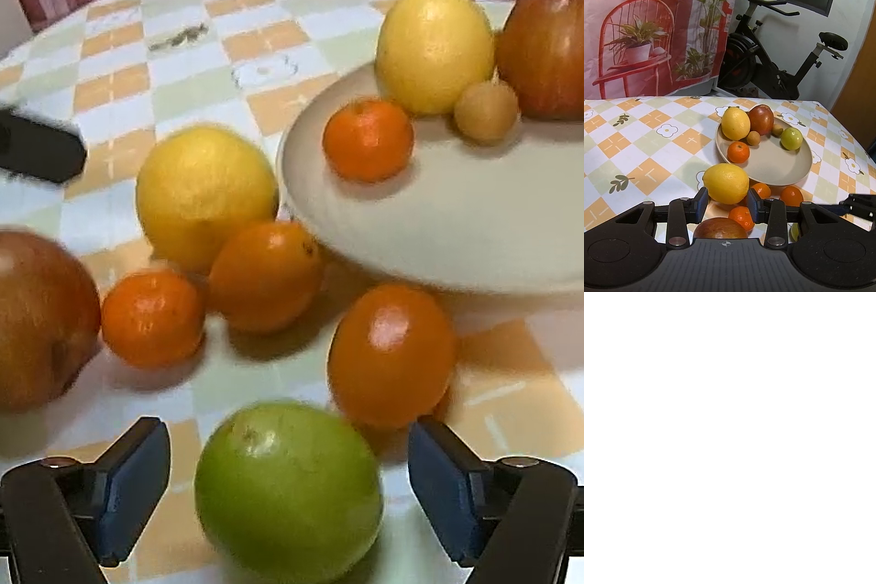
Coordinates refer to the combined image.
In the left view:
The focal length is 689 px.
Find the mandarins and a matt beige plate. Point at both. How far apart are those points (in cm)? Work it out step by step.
Mandarins: pixel (390, 353), depth ≈ 18.3 cm
Matt beige plate: pixel (513, 244), depth ≈ 24.1 cm
Offset in the image plane ≈ 6.3 cm
Depth offset = 24.1 - 18.3 = 5.8 cm
Total distance = √(offset in the image plane² + depth offset²) = √(6.3² + 5.8²) = 8.6 cm
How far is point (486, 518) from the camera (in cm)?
9.2
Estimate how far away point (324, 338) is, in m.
0.23
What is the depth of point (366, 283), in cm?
24.8
